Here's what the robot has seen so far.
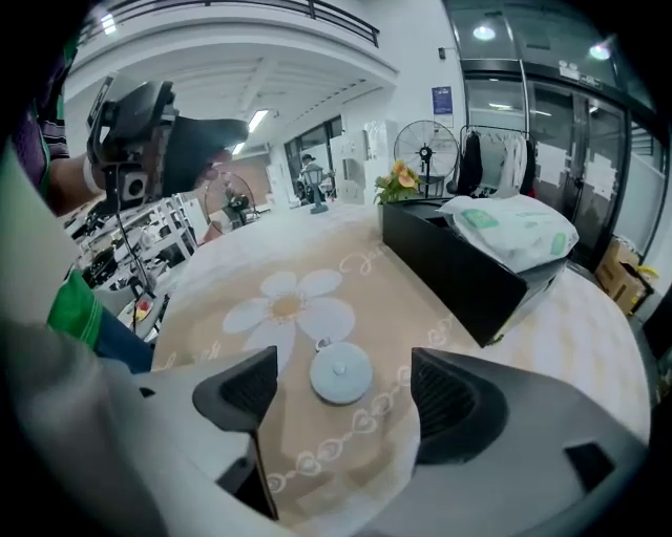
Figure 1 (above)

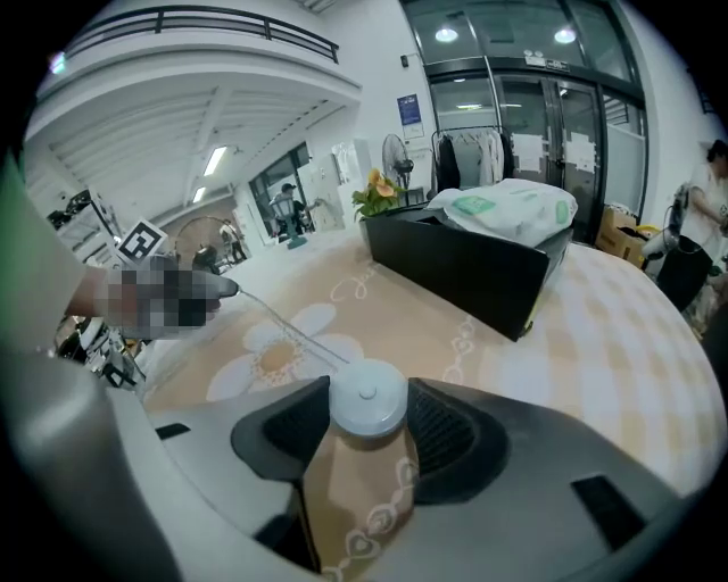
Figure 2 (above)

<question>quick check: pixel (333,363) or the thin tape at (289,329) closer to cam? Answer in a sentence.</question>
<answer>Of pixel (333,363) and the thin tape at (289,329), nearest the camera position is pixel (333,363).</answer>
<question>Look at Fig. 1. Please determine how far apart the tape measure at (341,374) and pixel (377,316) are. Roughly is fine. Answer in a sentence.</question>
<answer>The distance from the tape measure at (341,374) to pixel (377,316) is 79 millimetres.</answer>
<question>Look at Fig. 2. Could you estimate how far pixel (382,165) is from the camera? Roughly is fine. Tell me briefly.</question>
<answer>Pixel (382,165) lies at roughly 2464 millimetres from the camera.</answer>
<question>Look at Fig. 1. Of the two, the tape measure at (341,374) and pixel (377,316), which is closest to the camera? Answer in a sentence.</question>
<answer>Of pixel (377,316) and the tape measure at (341,374), the one nearer the lens is the tape measure at (341,374).</answer>
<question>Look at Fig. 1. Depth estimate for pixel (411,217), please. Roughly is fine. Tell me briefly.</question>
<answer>The image puts pixel (411,217) at a depth of 202 millimetres.</answer>
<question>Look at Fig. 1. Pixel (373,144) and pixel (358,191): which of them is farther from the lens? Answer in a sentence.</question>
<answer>Looking at pixel (373,144) and pixel (358,191), the one further back is pixel (358,191).</answer>
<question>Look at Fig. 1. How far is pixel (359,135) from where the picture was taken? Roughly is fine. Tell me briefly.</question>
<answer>The depth of pixel (359,135) is 2337 millimetres.</answer>
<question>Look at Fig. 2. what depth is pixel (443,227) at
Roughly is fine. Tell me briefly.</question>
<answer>Pixel (443,227) has a depth from the camera of 147 millimetres.</answer>
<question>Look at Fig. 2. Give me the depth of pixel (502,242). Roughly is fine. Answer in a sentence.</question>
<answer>From where the picture was taken, pixel (502,242) is about 105 millimetres away.</answer>
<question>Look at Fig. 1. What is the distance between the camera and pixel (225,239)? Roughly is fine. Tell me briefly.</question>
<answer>Looking through the camera, pixel (225,239) is about 543 millimetres away.</answer>
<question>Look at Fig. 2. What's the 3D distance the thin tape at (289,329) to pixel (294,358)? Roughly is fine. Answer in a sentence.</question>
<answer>The 3D distance between the thin tape at (289,329) and pixel (294,358) comes to 52 millimetres.</answer>
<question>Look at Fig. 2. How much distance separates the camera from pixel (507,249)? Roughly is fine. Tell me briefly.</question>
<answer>The z-distance from the camera to pixel (507,249) is 103 millimetres.</answer>
